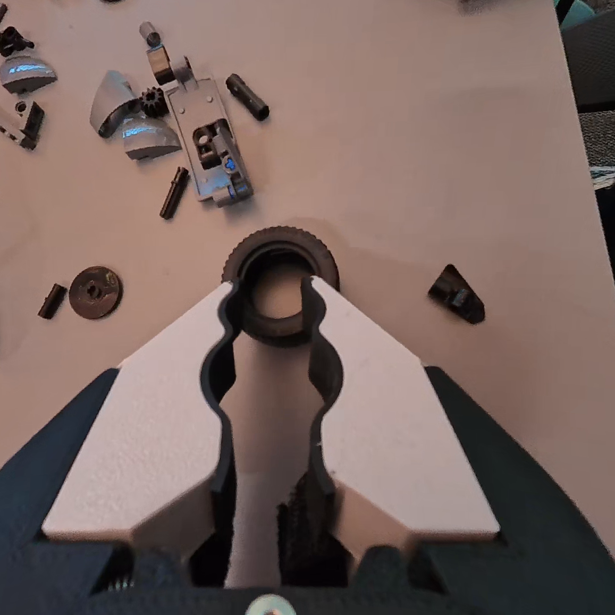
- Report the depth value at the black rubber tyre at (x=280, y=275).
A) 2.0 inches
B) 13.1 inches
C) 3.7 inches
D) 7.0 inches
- D)
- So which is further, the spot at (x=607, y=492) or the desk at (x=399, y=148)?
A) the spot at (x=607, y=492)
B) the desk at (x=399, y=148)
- B)
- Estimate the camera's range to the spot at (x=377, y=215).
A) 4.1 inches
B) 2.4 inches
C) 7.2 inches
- C)
